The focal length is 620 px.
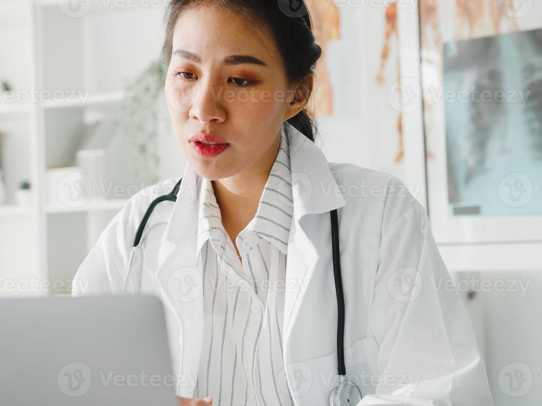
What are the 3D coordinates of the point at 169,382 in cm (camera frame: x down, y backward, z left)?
(18, -63, 10)

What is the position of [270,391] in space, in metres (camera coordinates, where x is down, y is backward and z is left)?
(0.36, -1.18, 0.00)

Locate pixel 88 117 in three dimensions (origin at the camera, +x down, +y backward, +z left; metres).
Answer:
(-0.37, -2.67, 0.80)

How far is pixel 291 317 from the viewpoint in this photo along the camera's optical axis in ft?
3.77

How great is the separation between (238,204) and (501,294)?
3.29 feet

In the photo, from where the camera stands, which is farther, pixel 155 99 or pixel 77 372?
pixel 155 99

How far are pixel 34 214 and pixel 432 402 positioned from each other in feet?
6.65

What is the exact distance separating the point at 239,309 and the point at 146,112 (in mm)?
1451

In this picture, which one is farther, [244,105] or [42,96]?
[42,96]

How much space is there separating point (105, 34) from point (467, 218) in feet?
5.75

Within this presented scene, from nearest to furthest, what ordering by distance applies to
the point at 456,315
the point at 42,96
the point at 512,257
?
the point at 456,315
the point at 512,257
the point at 42,96

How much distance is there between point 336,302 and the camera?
1191mm

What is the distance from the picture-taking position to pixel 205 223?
50.8 inches

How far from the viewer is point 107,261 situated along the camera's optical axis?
1.37m

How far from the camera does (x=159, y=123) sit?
2581 millimetres

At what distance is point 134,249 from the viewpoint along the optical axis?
51.6 inches

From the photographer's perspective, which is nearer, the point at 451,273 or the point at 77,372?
the point at 77,372

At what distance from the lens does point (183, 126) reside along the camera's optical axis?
1.21 m

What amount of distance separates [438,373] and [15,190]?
233 centimetres

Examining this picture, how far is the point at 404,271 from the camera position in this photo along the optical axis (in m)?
1.14

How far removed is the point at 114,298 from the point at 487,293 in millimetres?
1559

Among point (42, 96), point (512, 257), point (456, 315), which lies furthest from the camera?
point (42, 96)

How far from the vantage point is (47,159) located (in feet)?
8.25
